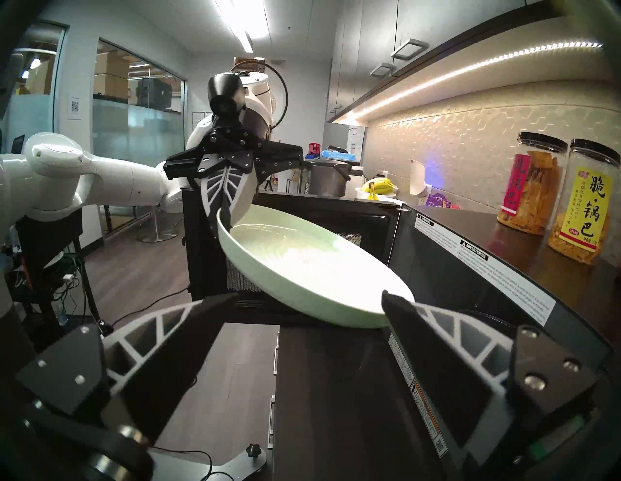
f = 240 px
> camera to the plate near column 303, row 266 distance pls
About 22.3cm from the camera.
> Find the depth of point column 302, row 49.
I'd say 393.3cm.
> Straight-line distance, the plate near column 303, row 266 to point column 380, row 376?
roughly 35.2cm
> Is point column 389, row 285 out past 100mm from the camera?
yep
